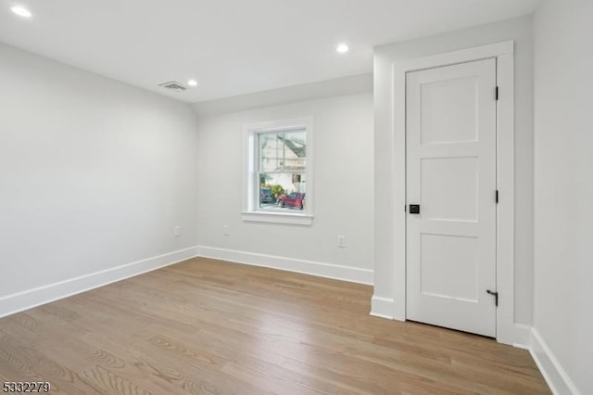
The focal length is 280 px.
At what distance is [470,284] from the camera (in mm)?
2258

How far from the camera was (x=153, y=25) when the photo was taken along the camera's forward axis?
7.38ft

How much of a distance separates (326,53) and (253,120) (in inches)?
68.7

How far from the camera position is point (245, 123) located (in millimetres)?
4234

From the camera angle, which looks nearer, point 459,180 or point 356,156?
point 459,180

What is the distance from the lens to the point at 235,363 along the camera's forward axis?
6.15 feet

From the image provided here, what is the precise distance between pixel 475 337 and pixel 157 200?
13.1 feet

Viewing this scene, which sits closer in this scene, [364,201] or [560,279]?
[560,279]

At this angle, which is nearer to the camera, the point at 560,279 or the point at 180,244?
the point at 560,279

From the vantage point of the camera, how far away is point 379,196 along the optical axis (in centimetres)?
256

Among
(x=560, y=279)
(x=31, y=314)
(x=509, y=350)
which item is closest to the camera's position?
(x=560, y=279)

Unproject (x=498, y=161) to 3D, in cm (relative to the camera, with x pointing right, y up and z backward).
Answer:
(155, 27, -214)

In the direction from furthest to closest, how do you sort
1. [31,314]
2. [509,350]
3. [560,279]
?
[31,314]
[509,350]
[560,279]

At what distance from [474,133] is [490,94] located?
0.32m

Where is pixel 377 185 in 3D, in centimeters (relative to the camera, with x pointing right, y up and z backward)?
(74, 11, -256)

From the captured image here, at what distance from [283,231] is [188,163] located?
1.92 m

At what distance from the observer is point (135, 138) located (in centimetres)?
369

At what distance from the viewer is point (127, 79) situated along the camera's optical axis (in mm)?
3412

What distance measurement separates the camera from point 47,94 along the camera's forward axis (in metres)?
2.83

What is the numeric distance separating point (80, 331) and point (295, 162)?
9.73 feet

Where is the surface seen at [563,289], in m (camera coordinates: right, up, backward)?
(1.52, -0.52, -1.59)

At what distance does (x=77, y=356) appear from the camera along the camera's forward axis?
195cm

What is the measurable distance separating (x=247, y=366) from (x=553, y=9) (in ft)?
9.78
